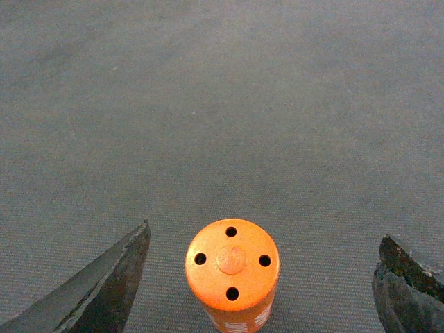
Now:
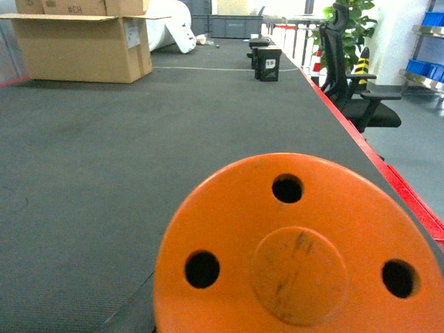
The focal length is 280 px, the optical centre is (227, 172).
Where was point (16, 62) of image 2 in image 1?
out of view
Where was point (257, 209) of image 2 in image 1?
moved
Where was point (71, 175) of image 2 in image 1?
[57, 148]
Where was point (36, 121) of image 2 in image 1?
[6, 44]
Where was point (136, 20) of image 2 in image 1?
out of view
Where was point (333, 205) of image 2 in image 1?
moved
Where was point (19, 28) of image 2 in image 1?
out of view
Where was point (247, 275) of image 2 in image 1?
moved
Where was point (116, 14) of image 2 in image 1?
out of view
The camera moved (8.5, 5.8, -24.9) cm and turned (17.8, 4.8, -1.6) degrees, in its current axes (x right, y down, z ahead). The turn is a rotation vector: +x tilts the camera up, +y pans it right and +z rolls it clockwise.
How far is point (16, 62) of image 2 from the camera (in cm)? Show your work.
Same point in image 1: out of view, so can't triangulate
Depth by eye: about 123.5 cm
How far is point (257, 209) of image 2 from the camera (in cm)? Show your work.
Same point in image 1: it moved, so can't triangulate
Depth by eye: about 7.5 cm
